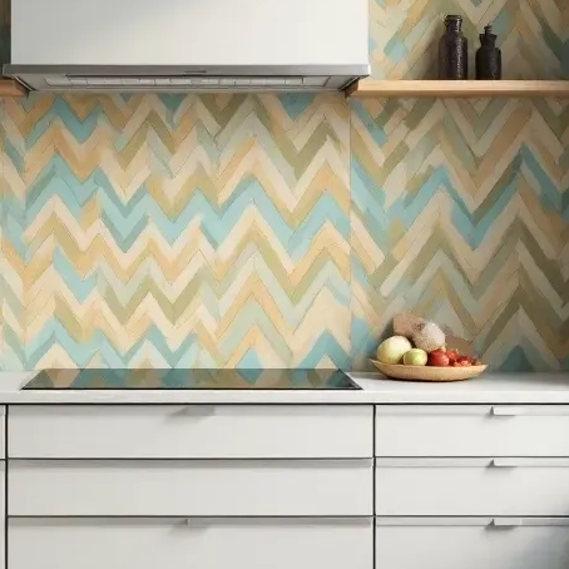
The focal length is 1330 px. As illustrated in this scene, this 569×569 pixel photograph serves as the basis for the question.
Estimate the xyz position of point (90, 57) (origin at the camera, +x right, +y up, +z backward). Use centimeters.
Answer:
(-49, 58, -334)

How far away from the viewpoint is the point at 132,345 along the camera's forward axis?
375cm

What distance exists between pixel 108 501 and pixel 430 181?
1308 mm

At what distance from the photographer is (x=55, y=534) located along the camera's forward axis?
3.23 metres

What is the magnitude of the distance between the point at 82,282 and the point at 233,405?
0.73 metres

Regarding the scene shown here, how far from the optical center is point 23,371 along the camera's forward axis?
370 centimetres

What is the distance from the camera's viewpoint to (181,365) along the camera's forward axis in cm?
377

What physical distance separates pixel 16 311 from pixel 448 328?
1.22 meters

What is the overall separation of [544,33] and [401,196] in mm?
609

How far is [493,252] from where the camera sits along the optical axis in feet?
12.5

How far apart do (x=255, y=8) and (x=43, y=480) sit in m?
1.30

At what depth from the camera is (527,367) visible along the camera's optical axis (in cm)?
383

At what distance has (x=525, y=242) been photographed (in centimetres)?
382

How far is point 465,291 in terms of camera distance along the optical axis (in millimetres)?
3812

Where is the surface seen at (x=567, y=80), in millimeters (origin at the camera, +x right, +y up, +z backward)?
(753, 545, -3614)

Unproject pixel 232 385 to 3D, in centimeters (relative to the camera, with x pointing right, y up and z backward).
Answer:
(-13, -25, -335)

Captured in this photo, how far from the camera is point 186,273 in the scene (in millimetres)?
3765

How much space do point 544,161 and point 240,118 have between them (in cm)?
87
